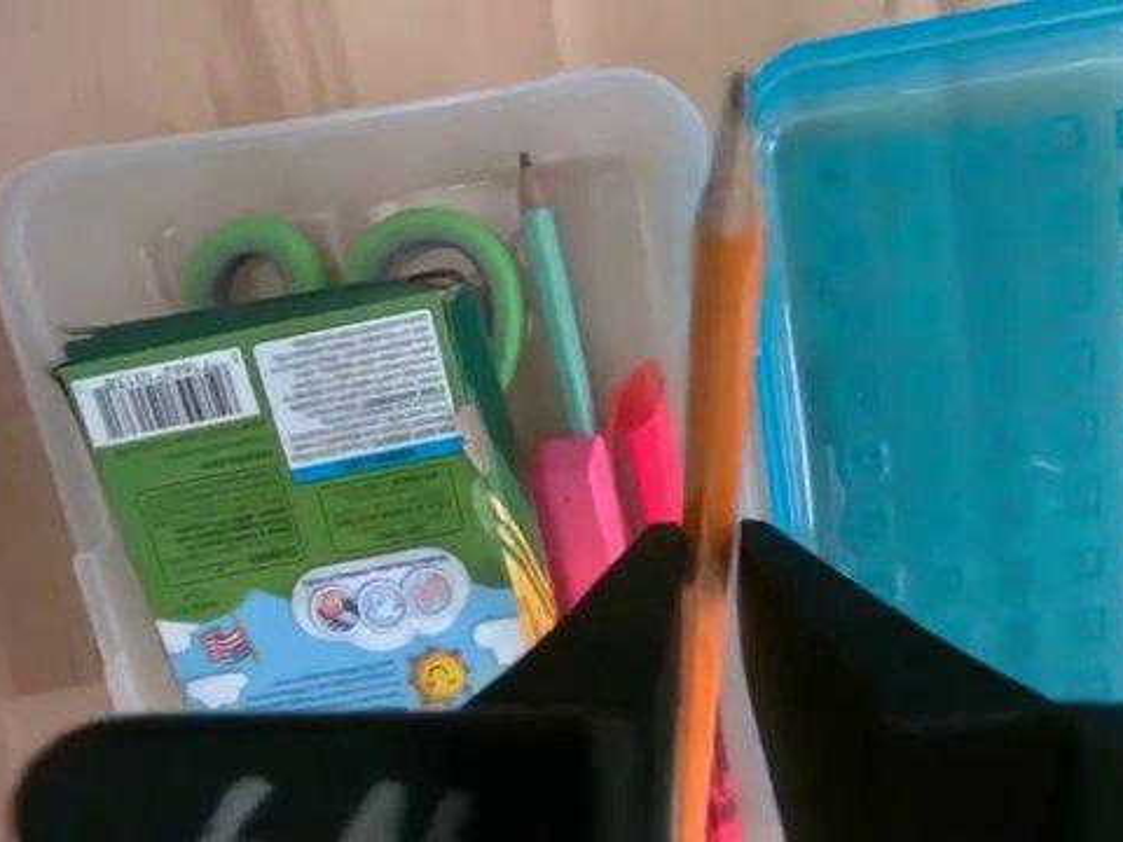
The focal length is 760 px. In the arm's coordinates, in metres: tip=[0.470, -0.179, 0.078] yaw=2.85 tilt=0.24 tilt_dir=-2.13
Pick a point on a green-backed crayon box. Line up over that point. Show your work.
Green-backed crayon box: pixel (281, 515)
Where the gripper would land: (671, 467)
Gap right in the image: about -0.075 m
Gap up in the image: about -0.003 m
Image right, in the arm's axes = (cos(yaw), sin(yaw)) = (cos(2.85), sin(2.85)) = (-0.958, 0.287)
Image up, in the arm's axes = (-sin(yaw), cos(yaw)) = (-0.287, -0.958)
Move = gap right * image right + gap up * image up = -0.075 * (-0.958, 0.287) + (-0.003) * (-0.287, -0.958) = (0.073, -0.019) m
Target = tip + move = (0.470, -0.179) + (0.073, -0.019) = (0.543, -0.198) m
Length of the move = sqrt(0.073^2 + (-0.019)^2) = 0.075 m
Already lined up (within 0.02 m)? 0.075 >= 0.02, so no
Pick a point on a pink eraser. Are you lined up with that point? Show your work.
Pink eraser: pixel (572, 501)
Where the gripper would land: (671, 467)
Gap right in the image: about -0.023 m
Gap up in the image: about -0.008 m
Image right, in the arm's axes = (cos(yaw), sin(yaw)) = (cos(2.85), sin(2.85)) = (-0.958, 0.287)
Image up, in the arm's axes = (-sin(yaw), cos(yaw)) = (-0.287, -0.958)
Move = gap right * image right + gap up * image up = -0.023 * (-0.958, 0.287) + (-0.008) * (-0.287, -0.958) = (0.024, 0.001) m
Target = tip + move = (0.470, -0.179) + (0.024, 0.001) = (0.494, -0.178) m
Length of the move = sqrt(0.024^2 + 0.001^2) = 0.024 m
Lined up (within 0.02 m)? 0.024 >= 0.02, so no
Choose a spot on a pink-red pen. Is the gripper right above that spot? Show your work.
Pink-red pen: pixel (642, 433)
Where the gripper would land: (671, 467)
Gap right in the image: about -0.006 m
Gap up in the image: about 0.007 m
Image right, in the arm's axes = (cos(yaw), sin(yaw)) = (cos(2.85), sin(2.85)) = (-0.958, 0.287)
Image up, in the arm's axes = (-sin(yaw), cos(yaw)) = (-0.287, -0.958)
Move = gap right * image right + gap up * image up = -0.006 * (-0.958, 0.287) + 0.007 * (-0.287, -0.958) = (0.004, -0.008) m
Target = tip + move = (0.470, -0.179) + (0.004, -0.008) = (0.474, -0.187) m
Length of the move = sqrt(0.004^2 + (-0.008)^2) = 0.009 m
Lined up (within 0.02 m)? 0.009 < 0.02, so yes
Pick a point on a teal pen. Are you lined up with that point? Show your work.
Teal pen: pixel (562, 330)
Where the gripper would land: (671, 467)
Gap right in the image: about -0.024 m
Gap up in the image: about 0.030 m
Image right, in the arm's axes = (cos(yaw), sin(yaw)) = (cos(2.85), sin(2.85)) = (-0.958, 0.287)
Image up, in the arm's axes = (-sin(yaw), cos(yaw)) = (-0.287, -0.958)
Move = gap right * image right + gap up * image up = -0.024 * (-0.958, 0.287) + 0.030 * (-0.287, -0.958) = (0.014, -0.036) m
Target = tip + move = (0.470, -0.179) + (0.014, -0.036) = (0.484, -0.215) m
Length of the move = sqrt(0.014^2 + (-0.036)^2) = 0.039 m
Lined up (within 0.02 m)? 0.039 >= 0.02, so no
